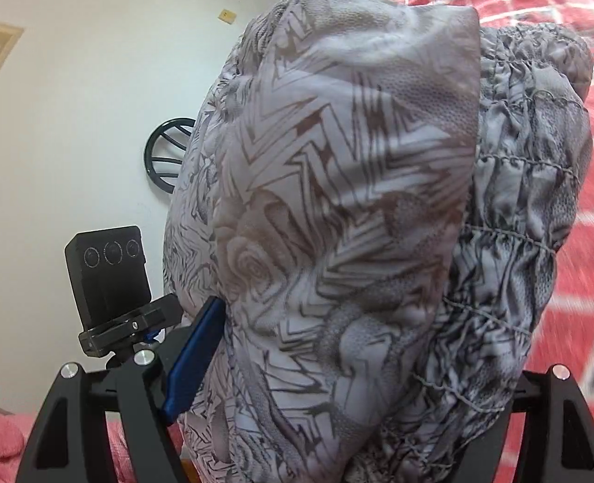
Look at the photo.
* **the point at (387, 57) z distance from camera:** 6 cm
* **greater camera distance (the point at (201, 79), the point at (309, 268)):** the point at (201, 79)
* **farther object (the point at (286, 366) | the point at (179, 9)):** the point at (179, 9)
* **the point at (387, 57)–the point at (362, 230) distance:** 4 cm
* **distance camera to the point at (362, 230):** 6 cm
* **the point at (434, 249) depth from viewpoint:** 6 cm
